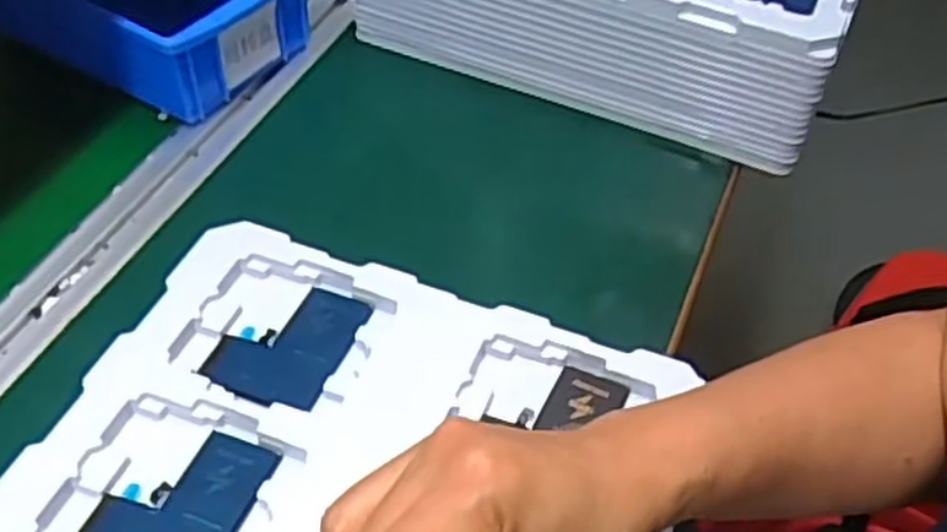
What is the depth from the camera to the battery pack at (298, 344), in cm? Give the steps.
Edges: (322, 289), (250, 401)
True size across the line of sight ≈ 6.8 cm
Size in pixels = √((322 - 250)² + (401 - 289)²) = 133 px
Focal length ≈ 910 px
Distance = focal length × true size / size in pixels = 910 × 6.8 / 133 = 46.5 cm
